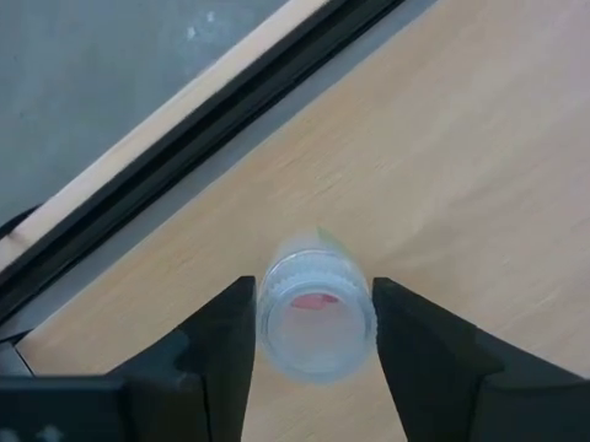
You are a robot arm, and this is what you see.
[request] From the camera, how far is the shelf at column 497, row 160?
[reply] about 18.9cm
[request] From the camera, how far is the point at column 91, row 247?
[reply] about 21.2cm
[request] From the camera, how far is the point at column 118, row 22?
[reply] about 95.7cm
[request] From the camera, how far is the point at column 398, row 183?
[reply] about 19.0cm
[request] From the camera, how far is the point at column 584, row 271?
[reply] about 18.5cm
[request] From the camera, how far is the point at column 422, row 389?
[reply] about 7.7cm
